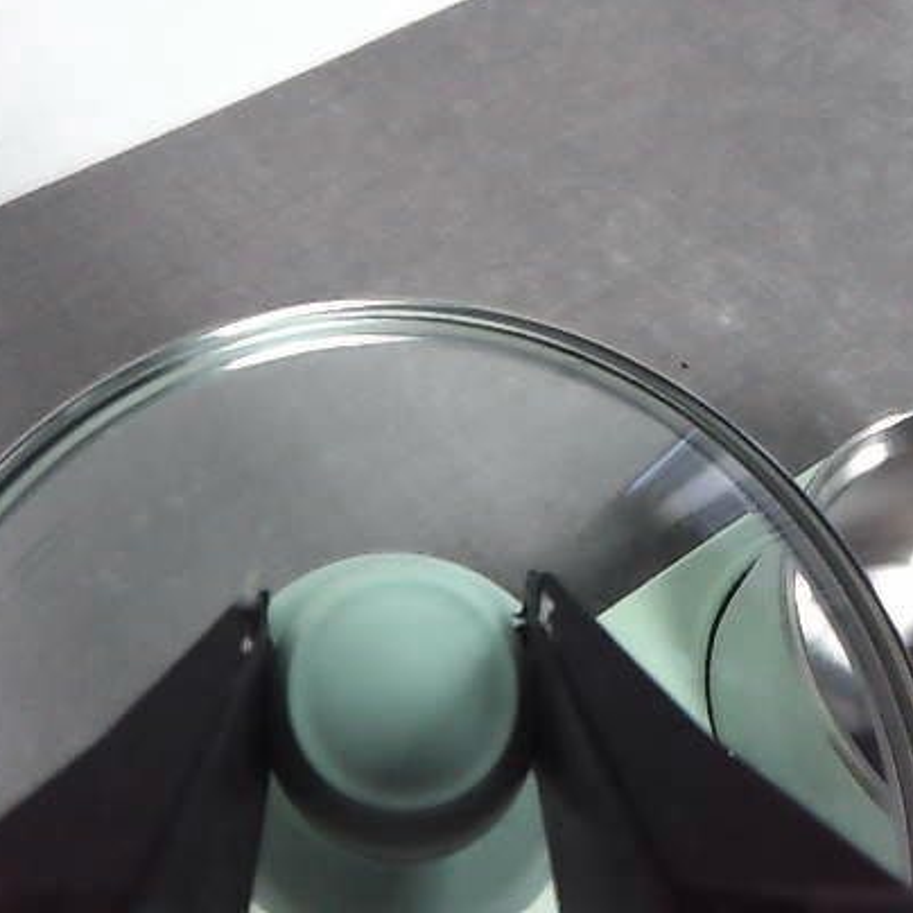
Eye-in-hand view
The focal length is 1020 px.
Would the centre of the photo get closer to the lid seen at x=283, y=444 if the lid were nudged slightly rightward?
Answer:
yes
At a constant speed, which of the smooth mint-green knob or the lid would the camera reach sooner if heading straight for it?
Answer:
the smooth mint-green knob
